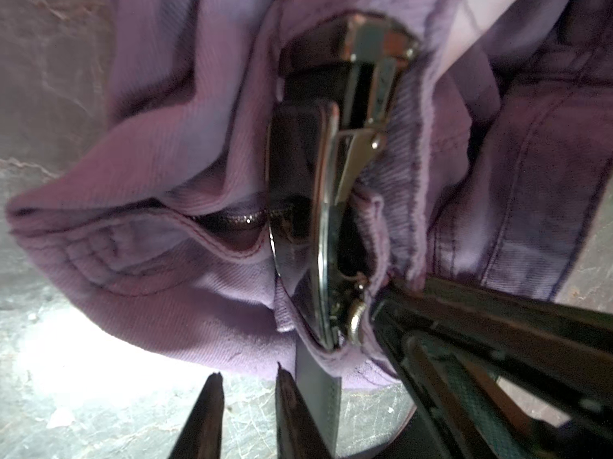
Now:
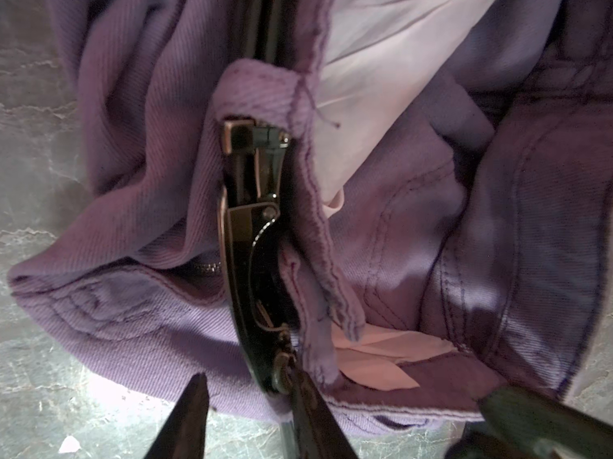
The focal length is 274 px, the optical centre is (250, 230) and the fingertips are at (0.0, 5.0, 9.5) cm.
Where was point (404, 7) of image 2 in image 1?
out of view
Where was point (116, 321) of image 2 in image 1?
[132, 274]
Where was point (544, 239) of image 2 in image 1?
[537, 208]
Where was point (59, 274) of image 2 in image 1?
[77, 209]
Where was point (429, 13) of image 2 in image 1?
out of view
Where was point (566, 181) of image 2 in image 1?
[570, 154]
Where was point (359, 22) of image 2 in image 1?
out of view
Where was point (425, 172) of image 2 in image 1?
[447, 138]
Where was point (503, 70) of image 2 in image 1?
[519, 46]
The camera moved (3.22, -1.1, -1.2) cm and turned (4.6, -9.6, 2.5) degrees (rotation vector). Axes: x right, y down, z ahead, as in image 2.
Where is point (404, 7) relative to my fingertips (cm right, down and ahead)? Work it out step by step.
Same point in image 1: out of view, so can't triangulate
Estimated depth ≈ 9.5 cm
Right of the camera ≈ 5.4 cm
Down from the camera ≈ -7.3 cm
From the fingertips = (right, down, depth) - fingertips = (5.4, -7.3, 9.5) - (0.0, 5.0, 9.5) = (5.4, -12.3, 0.0) cm
Would the fingertips close on that exact spot? no
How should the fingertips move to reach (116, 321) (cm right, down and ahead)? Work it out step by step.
Same point in image 1: (132, 274)
Lens distortion: small
Corrected for the turn = (132, 274) rotated by (-4.6, 9.6, -2.5) degrees = (184, 298)
Parallax in x = 184 - 116 = 68 px
Pixels from centre = 184 - 250 = -66 px
Depth = (focal length * move right - pixels from centre * move ahead) / parallax = (274 * 3.22 - (-66) * (-1.2)) / 68 = (882.28 - 79.2) / 68 = 803.08 / 68 = 11.8 cm
Right of the camera ≈ -5.8 cm
Down from the camera ≈ 3.7 cm
From the fingertips = (right, down, depth) - fingertips = (-5.8, 3.7, 11.8) - (0.0, 5.0, 9.5) = (-5.8, -1.3, 2.3) cm
Would the fingertips close on that exact spot? no
